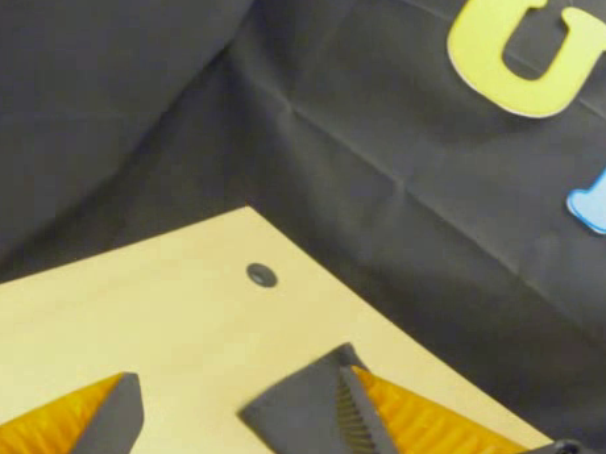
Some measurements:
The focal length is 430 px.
What is the distance between the camera and the point @ (61, 344) (m)?
Answer: 0.391 metres
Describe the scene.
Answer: A pale yellow, flat panel with a small dark oval spot and a dark square patch sits against a creased black backdrop. Colorful letter-like shapes are on the backdrop at the right. Orange ribbed gripper fingers with dark parts reach in from the bottom.
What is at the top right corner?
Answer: It is a yellow letter that looks like a U.
What's the distance from my viewpoint to the point @ (303, 423) (m)?
Answer: 0.490 metres
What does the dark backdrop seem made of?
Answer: Creased fabric or similar sheeting
How much distance separates the camera from the surface at (124, 207) (m)?
Answer: 1.227 metres
